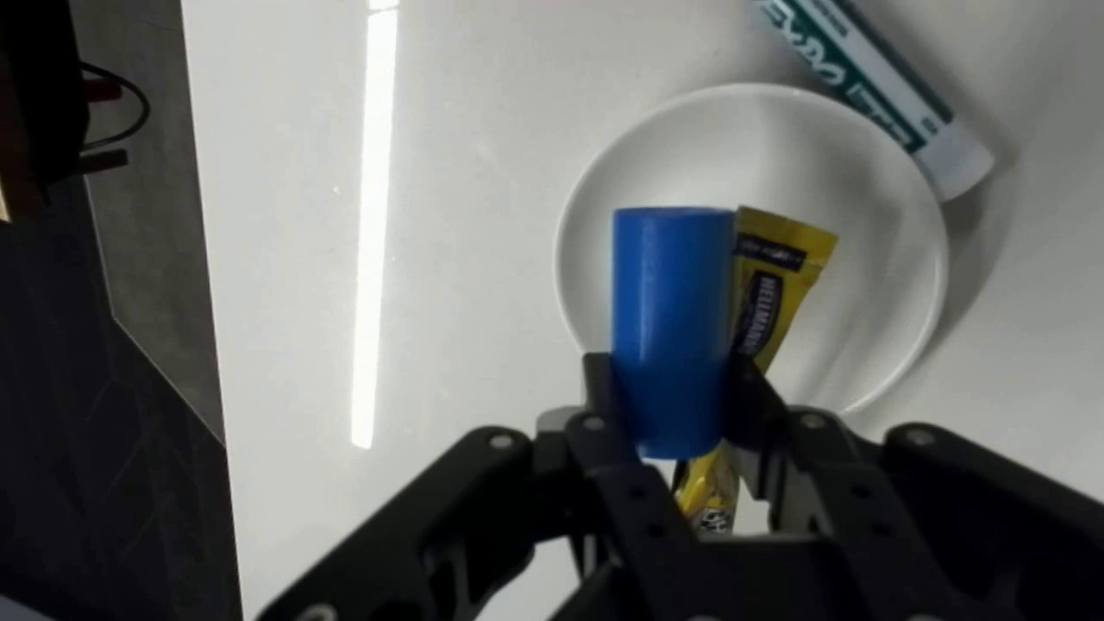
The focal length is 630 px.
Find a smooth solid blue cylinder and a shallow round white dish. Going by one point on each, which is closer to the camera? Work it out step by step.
Smooth solid blue cylinder: pixel (673, 240), depth ≈ 14.7 cm
Shallow round white dish: pixel (756, 145), depth ≈ 19.3 cm
Comparison: 14.7 < 19.3
Closer to the camera: smooth solid blue cylinder
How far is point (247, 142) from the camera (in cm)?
25.4
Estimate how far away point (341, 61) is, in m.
0.225
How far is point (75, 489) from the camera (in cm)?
208.6
